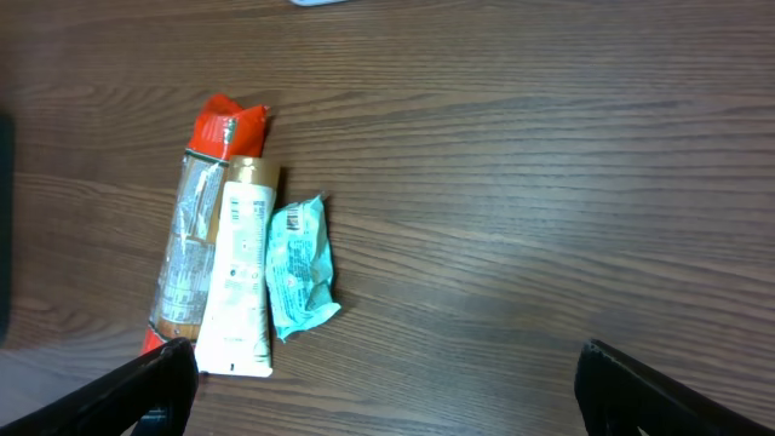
**Question:** Where does the green packet sit laterally compared with the fingertips (cm)? Answer in JSON. Count right as positive.
**Answer:** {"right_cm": -8}

**Question:** How far does the cream tube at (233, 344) sit to either side of the jaws (cm)? Answer in JSON. Use signs: + is right.
**Answer:** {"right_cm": -15}

**Question:** How deep is the green packet relative to the fingertips, in the gripper's pointing direction (cm)? Answer in JSON.
**Answer:** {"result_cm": 23}

